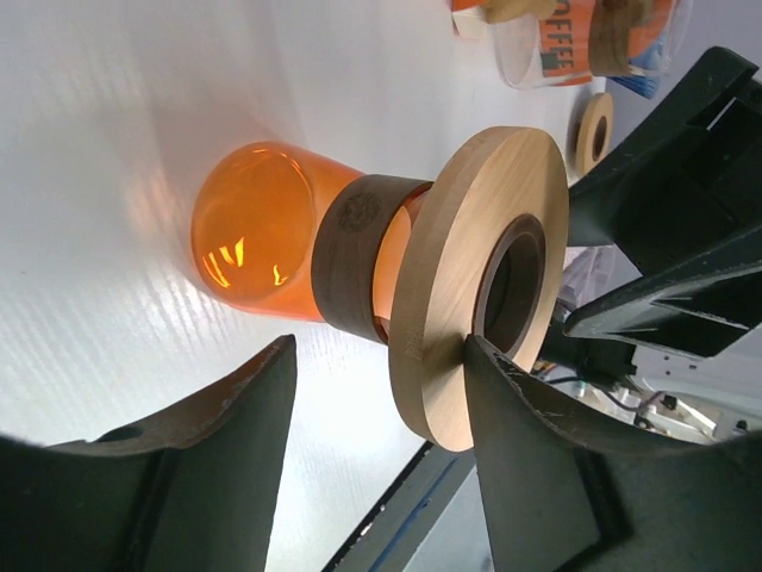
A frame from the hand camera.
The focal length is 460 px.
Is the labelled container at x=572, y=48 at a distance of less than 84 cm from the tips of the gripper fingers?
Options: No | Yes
Yes
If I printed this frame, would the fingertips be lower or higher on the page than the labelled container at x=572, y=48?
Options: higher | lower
lower
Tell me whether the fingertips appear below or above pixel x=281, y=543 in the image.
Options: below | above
above
